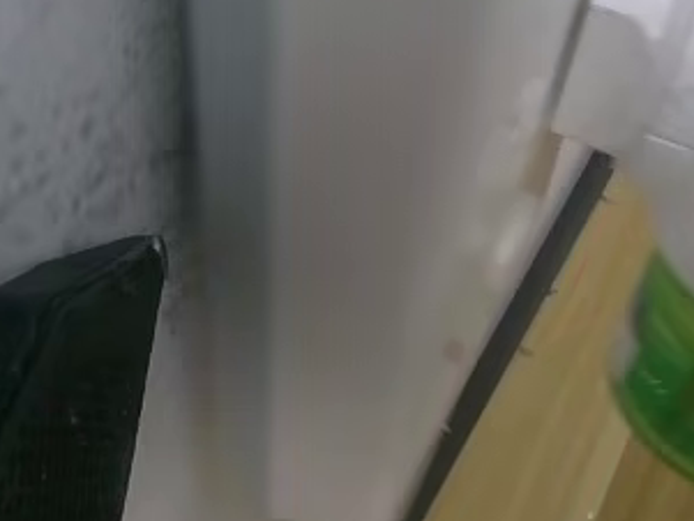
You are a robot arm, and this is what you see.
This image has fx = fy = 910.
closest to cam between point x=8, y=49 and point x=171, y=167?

point x=8, y=49

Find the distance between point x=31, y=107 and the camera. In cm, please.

approx. 8.4 cm

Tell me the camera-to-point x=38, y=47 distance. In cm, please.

approx. 8.1 cm

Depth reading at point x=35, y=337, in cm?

approx. 7.2 cm

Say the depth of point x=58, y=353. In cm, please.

approx. 7.3 cm

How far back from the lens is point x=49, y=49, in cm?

approx. 8.2 cm

